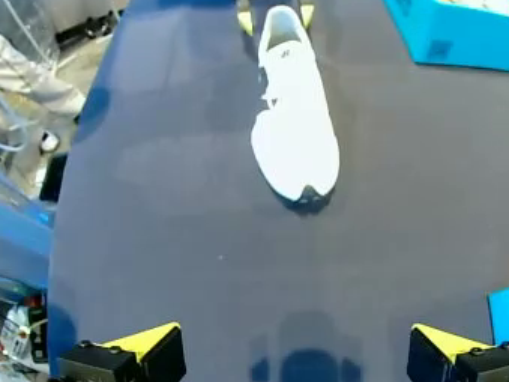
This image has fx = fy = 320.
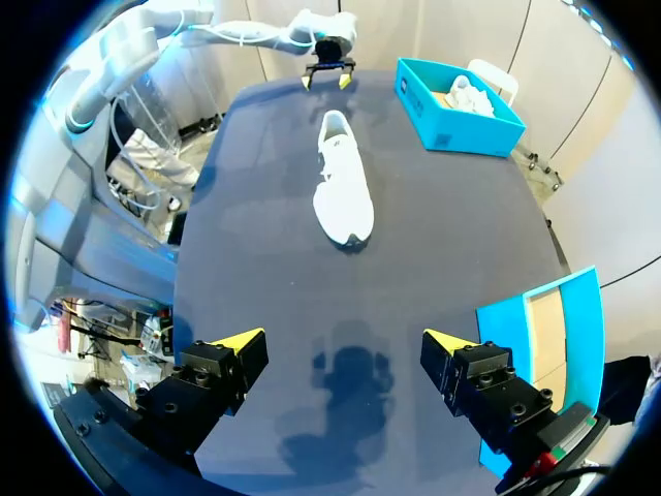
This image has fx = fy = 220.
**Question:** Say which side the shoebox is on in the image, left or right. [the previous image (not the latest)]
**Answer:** Right

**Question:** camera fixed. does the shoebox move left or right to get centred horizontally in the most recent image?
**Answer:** Left

